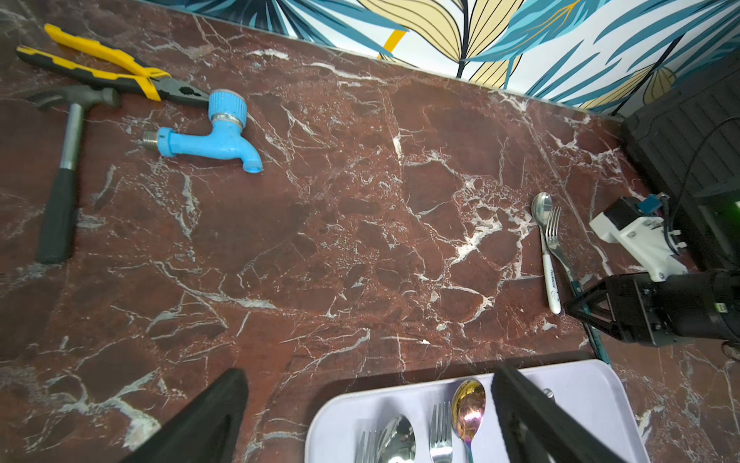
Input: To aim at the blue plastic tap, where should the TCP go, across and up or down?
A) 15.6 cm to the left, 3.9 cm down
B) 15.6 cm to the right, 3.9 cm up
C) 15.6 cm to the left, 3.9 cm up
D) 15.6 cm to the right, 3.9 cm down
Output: C) 15.6 cm to the left, 3.9 cm up
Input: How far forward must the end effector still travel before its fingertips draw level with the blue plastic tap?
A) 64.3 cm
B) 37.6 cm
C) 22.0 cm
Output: C) 22.0 cm
